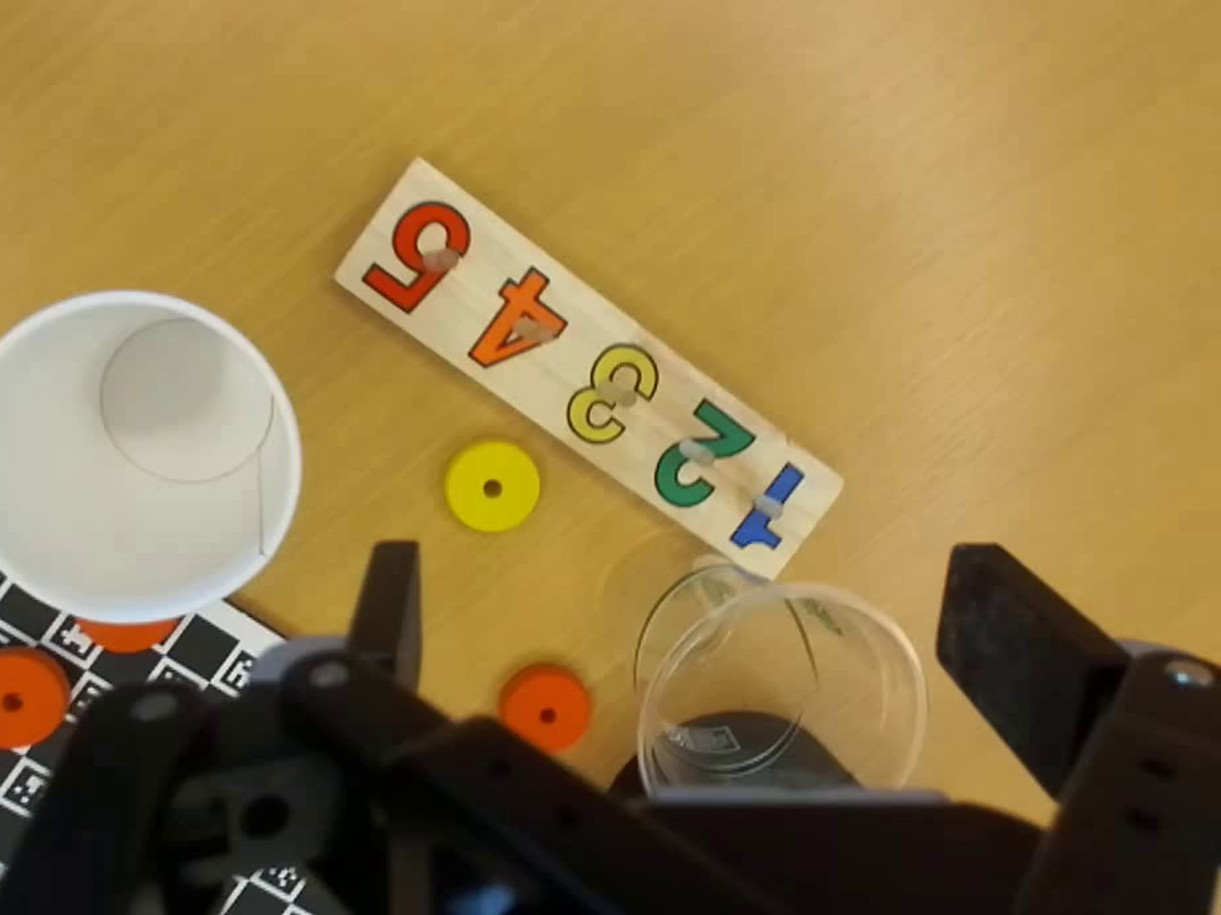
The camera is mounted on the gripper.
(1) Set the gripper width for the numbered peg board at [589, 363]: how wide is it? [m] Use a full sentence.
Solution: The width of the numbered peg board at [589, 363] is 0.054 m.
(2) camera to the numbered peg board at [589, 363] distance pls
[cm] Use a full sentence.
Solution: The z-distance from the camera to the numbered peg board at [589, 363] is 37.1 cm.
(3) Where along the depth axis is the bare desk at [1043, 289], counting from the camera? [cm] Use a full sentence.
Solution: The bare desk at [1043, 289] appears at a camera distance of 40.8 cm.
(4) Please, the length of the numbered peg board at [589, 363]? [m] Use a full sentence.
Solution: The estimated length of the numbered peg board at [589, 363] is 0.215 m.
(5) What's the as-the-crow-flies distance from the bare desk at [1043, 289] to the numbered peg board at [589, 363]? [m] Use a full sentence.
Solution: The segment joining the bare desk at [1043, 289] and the numbered peg board at [589, 363] has a length of 0.199 m.
